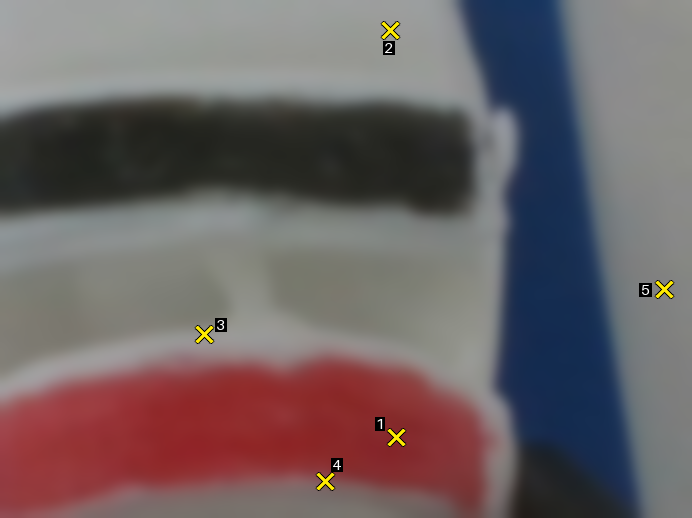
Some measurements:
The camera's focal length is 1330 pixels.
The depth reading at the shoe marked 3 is 9.3 centimetres.
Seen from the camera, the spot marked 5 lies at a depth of 14.4 centimetres.
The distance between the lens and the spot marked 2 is 10.4 centimetres.
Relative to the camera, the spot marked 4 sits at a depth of 9.3 centimetres.
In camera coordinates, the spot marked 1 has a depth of 9.7 centimetres.
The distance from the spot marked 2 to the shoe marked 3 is 2.9 centimetres.
